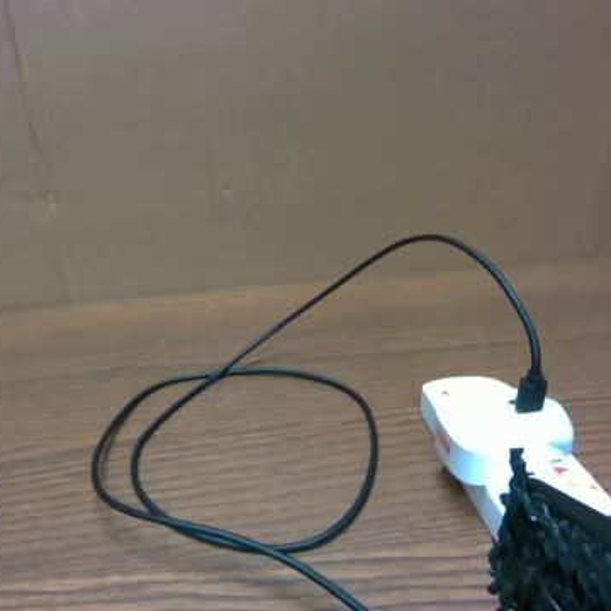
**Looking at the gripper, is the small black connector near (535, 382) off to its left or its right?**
right

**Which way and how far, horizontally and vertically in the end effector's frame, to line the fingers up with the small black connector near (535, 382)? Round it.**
16 cm to the right / 9 cm down

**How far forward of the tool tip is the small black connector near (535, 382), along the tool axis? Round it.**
18 cm

